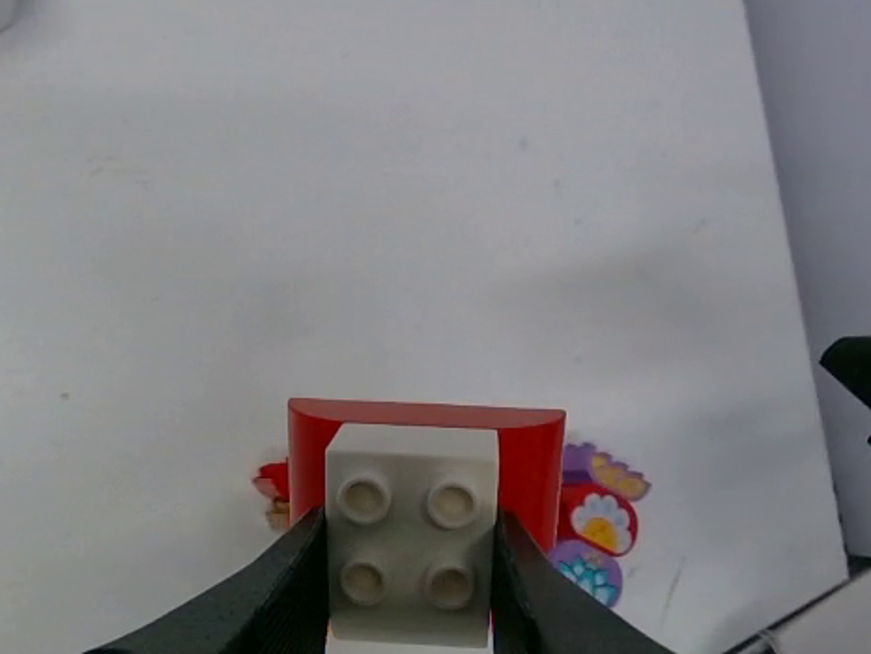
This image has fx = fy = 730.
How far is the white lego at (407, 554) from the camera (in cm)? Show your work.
True size ≈ 4.2 cm
Edge pixels: (403, 641), (413, 426)
Apparent size = √((413 - 403)² + (641 - 426)²) = 215 px
Depth = focal length × true size / apparent size = 730 × 4.2 / 215 = 14.3 cm
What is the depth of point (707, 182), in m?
0.588
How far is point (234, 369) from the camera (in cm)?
38.0
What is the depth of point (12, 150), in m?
0.332
